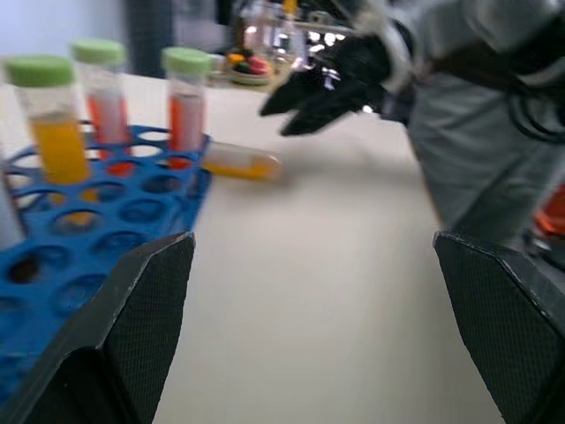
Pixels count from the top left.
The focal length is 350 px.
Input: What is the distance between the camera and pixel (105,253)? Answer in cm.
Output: 19.2 centimetres
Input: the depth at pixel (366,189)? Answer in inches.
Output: 14.6 inches
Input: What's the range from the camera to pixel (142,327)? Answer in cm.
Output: 6.7 centimetres
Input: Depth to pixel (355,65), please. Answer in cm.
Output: 31.1 centimetres
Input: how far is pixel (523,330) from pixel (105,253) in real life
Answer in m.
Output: 0.192 metres
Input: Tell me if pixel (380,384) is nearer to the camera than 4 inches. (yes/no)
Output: no
